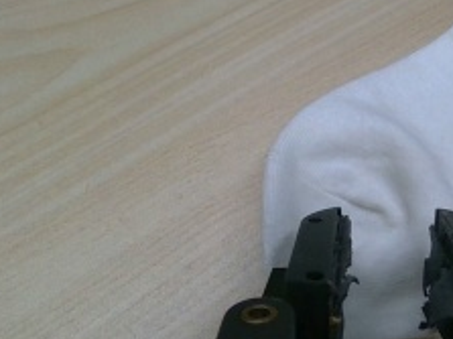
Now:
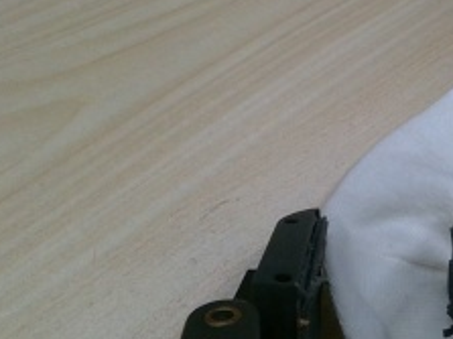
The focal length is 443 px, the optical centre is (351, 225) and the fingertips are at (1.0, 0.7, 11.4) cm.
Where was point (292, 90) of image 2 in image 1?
[281, 51]
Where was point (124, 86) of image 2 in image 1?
[123, 39]
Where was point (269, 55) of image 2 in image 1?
[261, 19]
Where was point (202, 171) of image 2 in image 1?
[192, 117]
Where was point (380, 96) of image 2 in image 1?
[363, 60]
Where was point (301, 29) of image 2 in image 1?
out of view
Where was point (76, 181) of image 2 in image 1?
[73, 121]
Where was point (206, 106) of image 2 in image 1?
[199, 61]
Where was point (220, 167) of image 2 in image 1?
[209, 115]
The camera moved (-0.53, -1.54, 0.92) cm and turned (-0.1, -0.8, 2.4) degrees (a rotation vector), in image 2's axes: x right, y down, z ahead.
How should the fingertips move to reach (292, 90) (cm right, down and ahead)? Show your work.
Match in image 1: (281, 51)
Lens distortion: small
Without the rotation = (281, 51) rotated by (0.1, 0.8, -2.4) degrees = (280, 53)
Disparity in y = 53 - 90 = -37 px
Pixels from centre = 53 - 225 = -172 px
Depth = (focal length * move down - pixels from centre * move ahead) / disparity = (443 * (-1.54) - (-172) * 0.92) / (-37) = (-682.22 - (-158.24)) / (-37) = -523.98 / (-37) = 14.2 cm
Right of the camera = (x - centre x) * depth / focal length = (292 - 351) * 14.2 / 443 = -1.9 cm
Down from the camera = (y - centre y) * depth / focal length = (90 - 225) * 14.2 / 443 = -4.3 cm
Offset = (right, down, depth) - fingertips = (-1.9, -4.3, 14.2) - (1.0, 0.7, 11.4) = (-2.9, -5.0, 2.8) cm
Would closing now pinch that exact spot? no
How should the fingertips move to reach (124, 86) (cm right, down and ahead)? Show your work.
Match in image 1: (123, 39)
Lens distortion: small
Without the rotation = (123, 39) rotated by (0.1, 0.8, -2.4) degrees = (123, 49)
Disparity in y = 49 - 86 = -37 px
Pixels from centre = 49 - 225 = -176 px
Depth = (focal length * move down - pixels from centre * move ahead) / disparity = (443 * (-1.54) - (-176) * 0.92) / (-37) = (-682.22 - (-161.92)) / (-37) = -520.3 / (-37) = 14.1 cm
Right of the camera = (x - centre x) * depth / focal length = (124 - 351) * 14.1 / 443 = -7.2 cm
Down from the camera = (y - centre y) * depth / focal length = (86 - 225) * 14.1 / 443 = -4.4 cm
Offset = (right, down, depth) - fingertips = (-7.2, -4.4, 14.1) - (1.0, 0.7, 11.4) = (-8.2, -5.1, 2.7) cm
Would closing now pinch that exact spot? no
